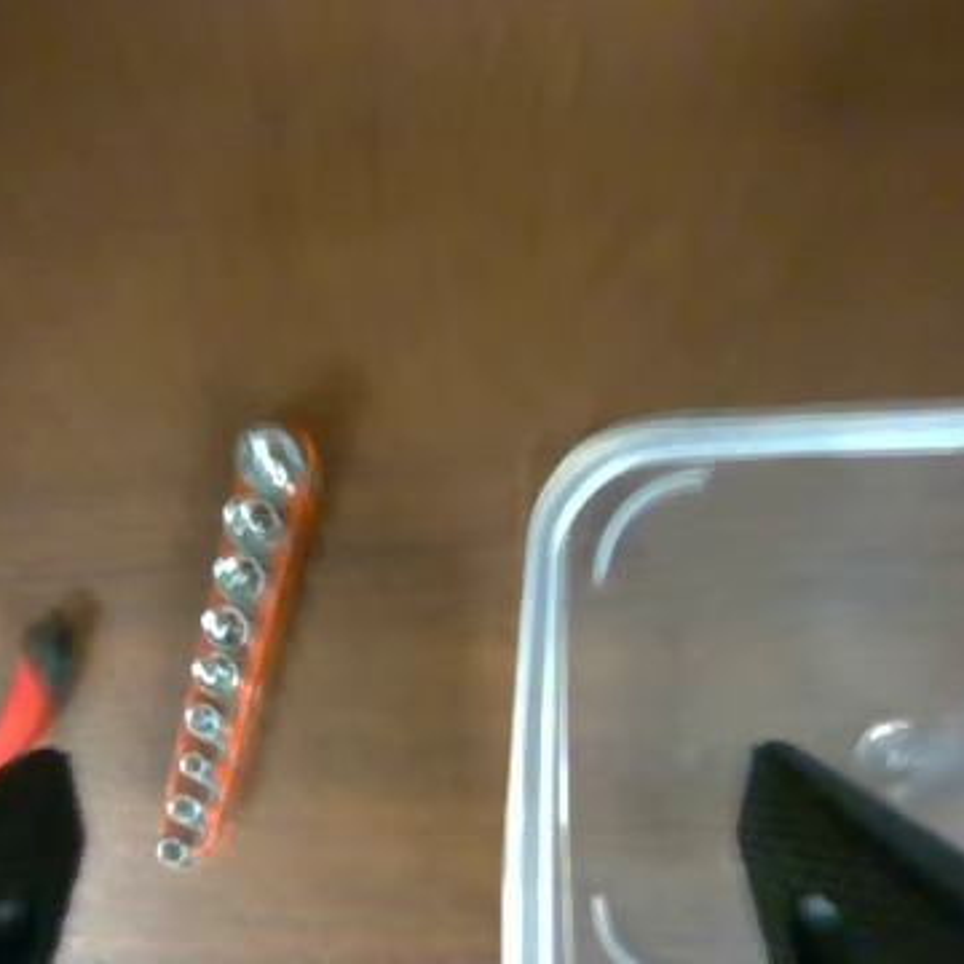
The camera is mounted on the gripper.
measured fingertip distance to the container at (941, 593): 17.7 centimetres.
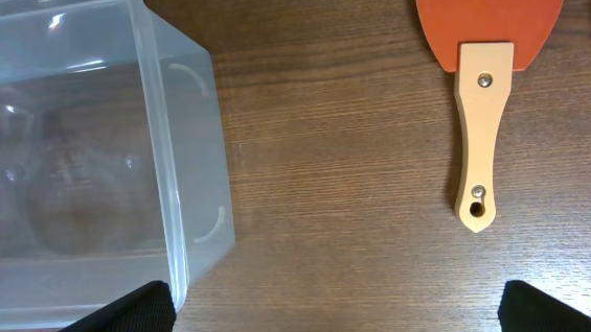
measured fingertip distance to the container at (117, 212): 27.4 centimetres.
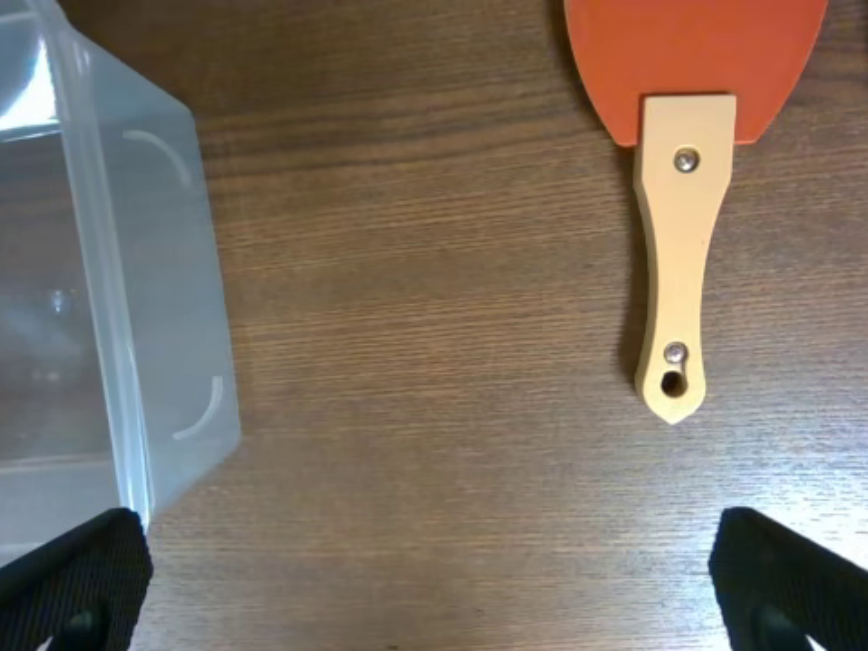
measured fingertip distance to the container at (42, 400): 27.9 centimetres.
